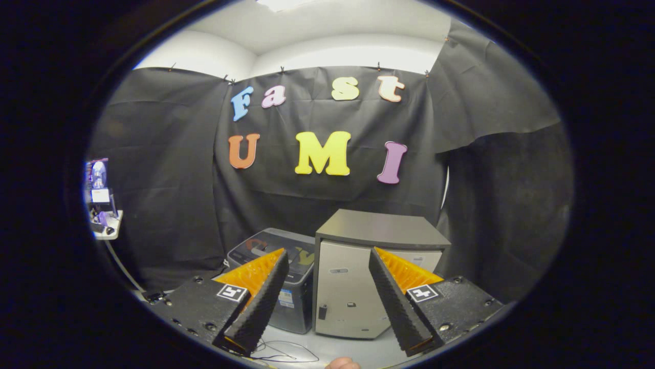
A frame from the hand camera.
Prompt: How far away from the viewer does the washing machine at 358,276 sit?
Response: 41.1 cm

Prompt: If I'm looking through this camera, how far away is point 380,107?
Response: 93.0 cm

Prompt: At what distance from the camera does point 298,225 appear?
Response: 111.9 cm

Prompt: Check the photo: how much farther is point 257,230 than point 444,104?
Response: 48.0 cm

